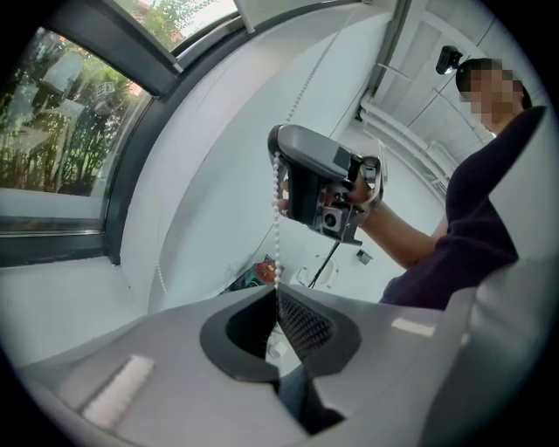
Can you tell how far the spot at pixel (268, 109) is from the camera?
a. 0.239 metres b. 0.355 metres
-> a
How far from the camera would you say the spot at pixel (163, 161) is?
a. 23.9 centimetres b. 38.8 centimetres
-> a
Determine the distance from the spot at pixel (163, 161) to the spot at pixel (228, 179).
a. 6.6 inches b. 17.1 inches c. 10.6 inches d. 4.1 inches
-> a
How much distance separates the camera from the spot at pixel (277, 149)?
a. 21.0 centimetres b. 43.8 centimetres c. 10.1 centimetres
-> c
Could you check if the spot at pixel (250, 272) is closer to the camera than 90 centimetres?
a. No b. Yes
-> a
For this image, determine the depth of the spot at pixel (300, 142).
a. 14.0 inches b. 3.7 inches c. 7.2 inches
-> b
